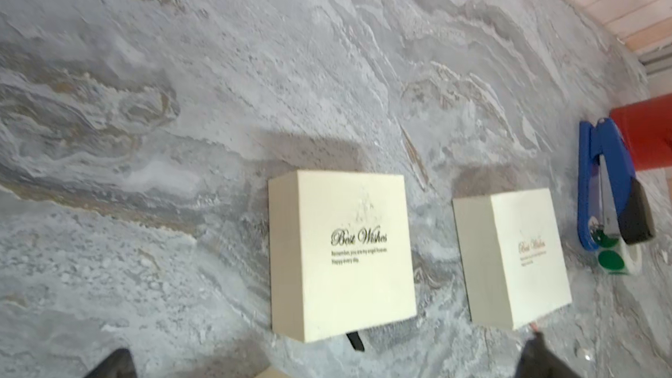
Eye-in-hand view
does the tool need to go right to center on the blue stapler yes
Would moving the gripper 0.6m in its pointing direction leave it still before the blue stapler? no
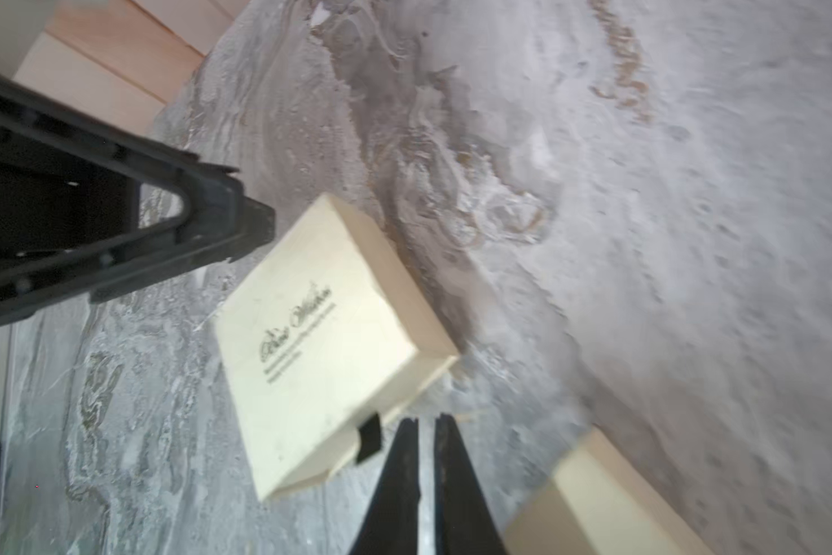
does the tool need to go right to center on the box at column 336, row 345 no
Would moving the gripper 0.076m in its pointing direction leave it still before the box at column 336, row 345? no
